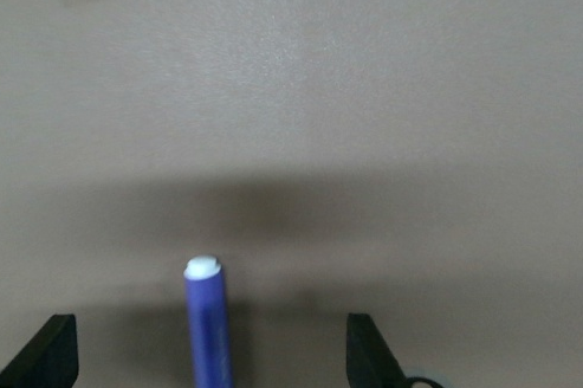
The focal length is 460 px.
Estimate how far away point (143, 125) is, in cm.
19.5
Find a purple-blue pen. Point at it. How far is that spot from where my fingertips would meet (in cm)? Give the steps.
Where the fingertips would meet: pixel (212, 325), depth ≈ 16.4 cm
Purple-blue pen: pixel (205, 279), depth ≈ 19.0 cm
Forward = object depth - fingertip depth = 19.0 - 16.4 = 2.6 cm
Right of the fingertips ≈ -0.5 cm
Down from the fingertips ≈ -0.9 cm
Total distance = sqrt(forward^2 + right^2 + down^2) = sqrt(2.6^2 + (-0.5)^2 + (-0.9)^2) = 2.8 cm
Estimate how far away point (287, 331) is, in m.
0.198
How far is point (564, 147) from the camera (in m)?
0.188
